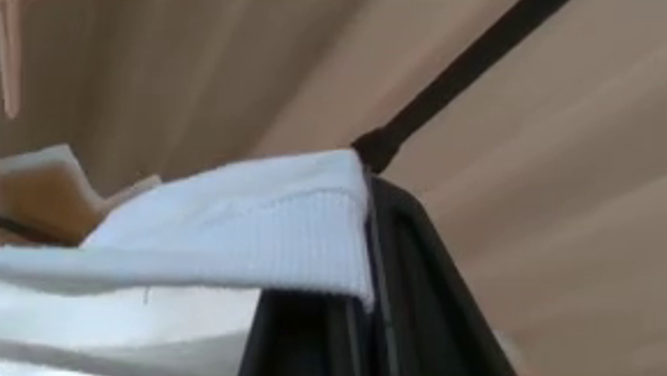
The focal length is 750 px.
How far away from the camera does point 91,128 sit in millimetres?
1193

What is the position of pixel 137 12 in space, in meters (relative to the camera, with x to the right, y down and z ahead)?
(-0.231, -0.205, 0.884)

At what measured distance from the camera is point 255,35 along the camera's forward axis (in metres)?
0.90

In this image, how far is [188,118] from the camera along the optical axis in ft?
3.78

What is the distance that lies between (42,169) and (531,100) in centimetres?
89.9

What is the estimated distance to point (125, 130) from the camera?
1.11 meters

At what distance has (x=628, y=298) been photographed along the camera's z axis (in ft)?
3.87

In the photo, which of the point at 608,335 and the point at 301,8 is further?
the point at 608,335

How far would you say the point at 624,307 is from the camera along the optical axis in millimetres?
1210

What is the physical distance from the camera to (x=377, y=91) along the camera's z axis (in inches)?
34.30

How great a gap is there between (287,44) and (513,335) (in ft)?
2.75

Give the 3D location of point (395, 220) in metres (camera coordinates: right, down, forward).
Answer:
(0.009, 0.005, 0.115)

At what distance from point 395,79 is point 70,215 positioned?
748mm

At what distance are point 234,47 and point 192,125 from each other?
0.828 ft

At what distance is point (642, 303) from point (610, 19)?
0.63m

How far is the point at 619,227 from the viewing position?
993 millimetres

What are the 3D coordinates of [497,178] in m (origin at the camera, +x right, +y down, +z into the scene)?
(0.213, -0.010, 0.993)

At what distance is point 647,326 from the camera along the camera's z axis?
1242mm

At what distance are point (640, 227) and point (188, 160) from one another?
69.6cm
